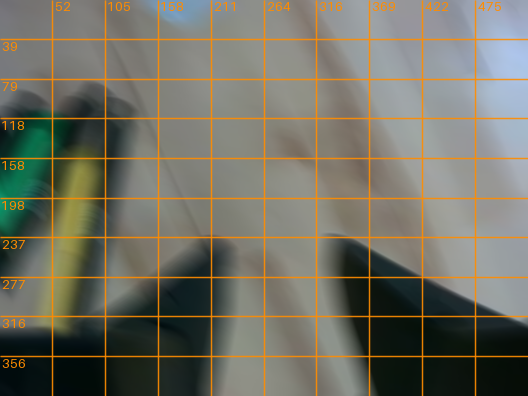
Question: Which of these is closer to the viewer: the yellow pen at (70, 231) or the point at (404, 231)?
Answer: the yellow pen at (70, 231)

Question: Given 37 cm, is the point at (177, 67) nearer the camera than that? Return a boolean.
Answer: true

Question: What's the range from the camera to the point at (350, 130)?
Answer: 24.1 cm

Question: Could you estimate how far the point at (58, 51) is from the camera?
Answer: 21.1 cm

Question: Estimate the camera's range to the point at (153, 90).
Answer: 22.0 cm

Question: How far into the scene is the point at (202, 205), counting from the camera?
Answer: 22.4 cm

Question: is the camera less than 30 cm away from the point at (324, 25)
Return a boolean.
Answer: true

